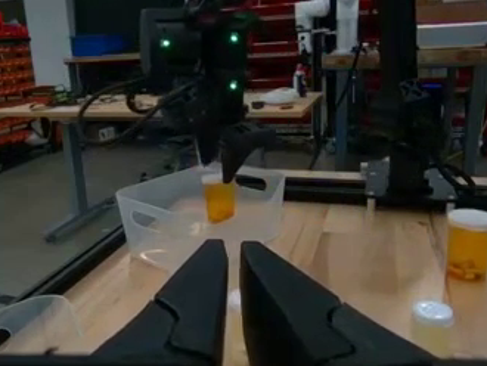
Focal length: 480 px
How far does the white cap seen at (x=431, y=312) sit from the gripper fingertips?
Answer:
About 0.291 m.
